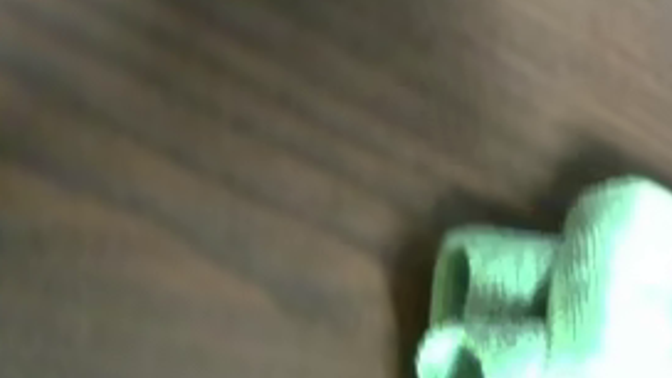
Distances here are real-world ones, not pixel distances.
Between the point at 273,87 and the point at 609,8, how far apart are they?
123mm

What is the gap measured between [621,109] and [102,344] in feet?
0.573

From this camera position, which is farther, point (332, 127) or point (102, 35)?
point (332, 127)

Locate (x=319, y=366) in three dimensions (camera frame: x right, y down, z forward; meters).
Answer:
(-0.004, 0.045, 0.203)

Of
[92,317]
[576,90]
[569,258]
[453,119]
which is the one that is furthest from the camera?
[576,90]

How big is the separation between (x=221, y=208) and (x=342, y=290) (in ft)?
0.125

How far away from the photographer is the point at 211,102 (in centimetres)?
19.3

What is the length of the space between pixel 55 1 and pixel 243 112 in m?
0.046

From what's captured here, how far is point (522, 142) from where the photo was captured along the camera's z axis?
236 mm

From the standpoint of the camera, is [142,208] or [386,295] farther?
[386,295]

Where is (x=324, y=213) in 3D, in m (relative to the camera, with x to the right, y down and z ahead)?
(-0.002, 0.006, 0.205)

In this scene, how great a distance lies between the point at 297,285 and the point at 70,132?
0.063m

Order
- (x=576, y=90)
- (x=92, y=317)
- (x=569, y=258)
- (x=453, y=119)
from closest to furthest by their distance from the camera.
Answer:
(x=92, y=317) → (x=569, y=258) → (x=453, y=119) → (x=576, y=90)

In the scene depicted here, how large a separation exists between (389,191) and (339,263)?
0.078 feet

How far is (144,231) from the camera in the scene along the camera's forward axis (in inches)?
7.25

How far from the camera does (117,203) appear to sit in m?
0.182

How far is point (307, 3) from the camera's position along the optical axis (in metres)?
0.206

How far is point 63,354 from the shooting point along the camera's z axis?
0.175m

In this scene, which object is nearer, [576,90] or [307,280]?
[307,280]

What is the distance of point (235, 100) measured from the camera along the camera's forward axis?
19.6 cm

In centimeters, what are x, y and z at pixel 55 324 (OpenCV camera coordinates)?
(-5.8, 2.9, 17.5)

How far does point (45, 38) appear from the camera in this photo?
177mm

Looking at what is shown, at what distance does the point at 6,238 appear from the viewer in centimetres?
17.1
